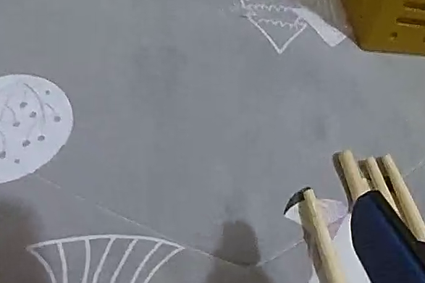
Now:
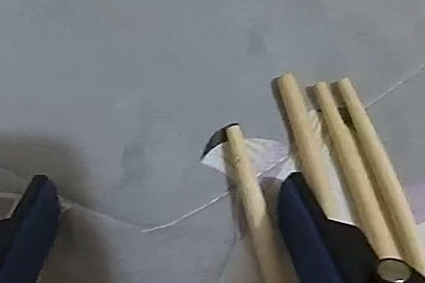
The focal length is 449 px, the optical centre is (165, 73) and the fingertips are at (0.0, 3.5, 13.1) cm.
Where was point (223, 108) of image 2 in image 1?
[297, 175]
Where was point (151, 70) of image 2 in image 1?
[241, 144]
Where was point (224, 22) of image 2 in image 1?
[296, 107]
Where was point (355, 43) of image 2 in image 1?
[394, 126]
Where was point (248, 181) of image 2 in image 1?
[322, 230]
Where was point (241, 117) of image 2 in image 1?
[312, 183]
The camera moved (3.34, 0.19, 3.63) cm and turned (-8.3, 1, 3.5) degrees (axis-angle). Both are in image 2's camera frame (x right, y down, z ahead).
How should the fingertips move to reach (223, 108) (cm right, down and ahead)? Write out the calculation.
Same point in image 1: (297, 175)
Lens distortion: too large to triangulate
Estimated depth ≈ 13.8 cm
Right of the camera = (x - centre x) × depth / focal length = (223 - 165) × 13.8 / 449 = 1.8 cm
Down from the camera = (y - centre y) × depth / focal length = (108 - 73) × 13.8 / 449 = 1.1 cm
From the fingertips = (right, down, depth) - fingertips = (1.8, 1.1, 13.8) - (0.0, 3.5, 13.1) = (1.8, -2.4, 0.7) cm
Would closing now pinch that exact spot? no
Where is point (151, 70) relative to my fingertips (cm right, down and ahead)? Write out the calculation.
Same point in image 1: (241, 144)
Lens distortion: small
With the camera's turn undone = (241, 144) rotated by (8.3, -1, -3.5) degrees = (234, 74)
Disparity in x = 234 - 151 = 83 px
Pixels from centre = 234 - 165 = 69 px
Depth = (focal length × move right - pixels from centre × move ahead) / disparity = (449 × 3.34 - 69 × 3.63) / 83 = (1499.66 - 250.47) / 83 = 1249.19 / 83 = 15.1 cm
Right of the camera = (x - centre x) × depth / focal length = (151 - 165) × 15.1 / 449 = -0.5 cm
Down from the camera = (y - centre y) × depth / focal length = (70 - 73) × 15.1 / 449 = -0.1 cm
From the fingertips = (right, down, depth) - fingertips = (-0.5, -0.1, 15.1) - (0.0, 3.5, 13.1) = (-0.5, -3.6, 2.0) cm
Would closing now pinch that exact spot? no
